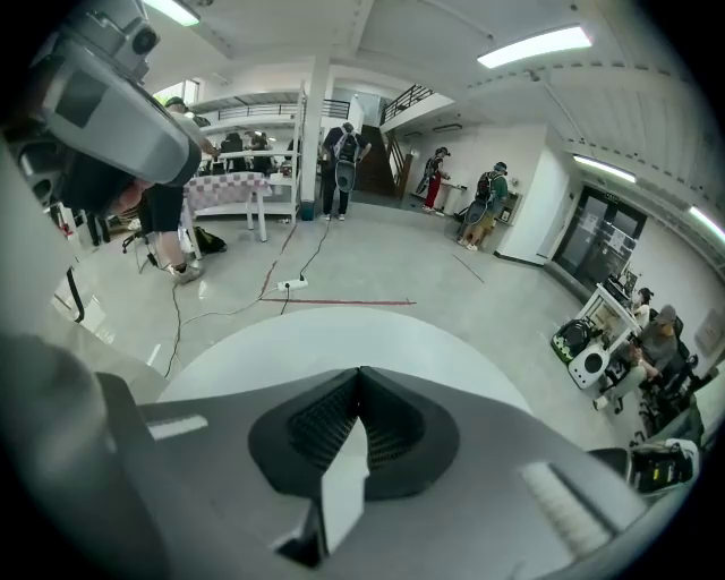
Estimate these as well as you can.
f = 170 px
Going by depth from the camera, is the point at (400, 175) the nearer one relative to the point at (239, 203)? Nope
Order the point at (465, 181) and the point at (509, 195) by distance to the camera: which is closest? The point at (509, 195)
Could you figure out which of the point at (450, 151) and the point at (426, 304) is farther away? The point at (450, 151)
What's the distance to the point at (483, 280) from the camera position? 1.91 metres
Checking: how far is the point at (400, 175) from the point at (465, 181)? 1.72 metres
